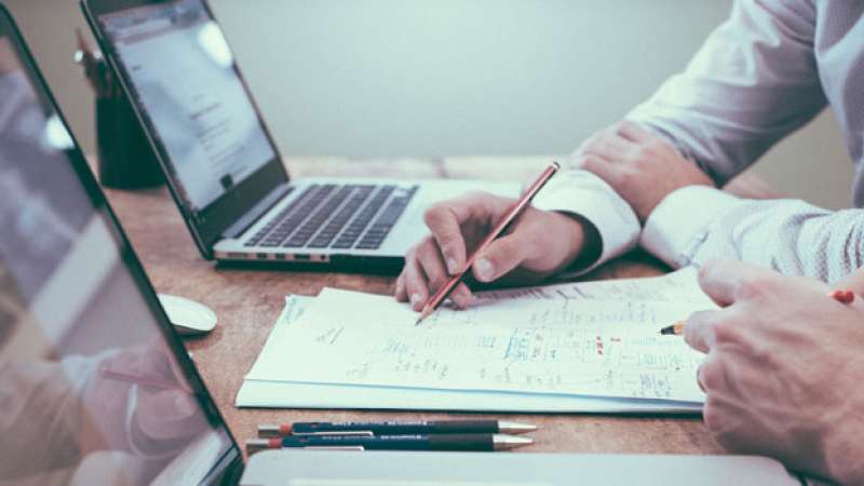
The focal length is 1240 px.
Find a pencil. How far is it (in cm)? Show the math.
Position in the image: (833, 294)
Edges: (660, 333), (854, 294)
Size in pixels = √((854 − 660)² + (333 − 294)²) = 198 px
Real size ≈ 10.8 cm
Distance from the camera = focal length × real size / size in pixels = 1240 × 10.8 / 198 = 67.6 cm
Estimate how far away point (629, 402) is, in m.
0.696
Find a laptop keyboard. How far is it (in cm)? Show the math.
Position in the image: (336, 218)
Edges: (245, 244), (416, 192)
Size in pixels = √((416 − 245)² + (244 − 192)²) = 179 px
Real size ≈ 14.0 cm
Distance from the camera = focal length × real size / size in pixels = 1240 × 14.0 / 179 = 97.0 cm
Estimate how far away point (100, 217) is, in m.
0.601
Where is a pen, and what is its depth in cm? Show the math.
Position in the image: (393, 443)
Edges: (246, 443), (531, 441)
Size in pixels = √((531 − 246)² + (443 − 441)²) = 285 px
Real size ≈ 15.0 cm
Distance from the camera = focal length × real size / size in pixels = 1240 × 15.0 / 285 = 65.3 cm
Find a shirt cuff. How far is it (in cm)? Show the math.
Position in the image: (592, 211)
Edges: (554, 177), (630, 248)
Size in pixels = √((630 − 554)² + (248 − 177)²) = 104 px
Real size ≈ 7.8 cm
Distance from the camera = focal length × real size / size in pixels = 1240 × 7.8 / 104 = 93.0 cm
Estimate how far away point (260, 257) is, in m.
0.902
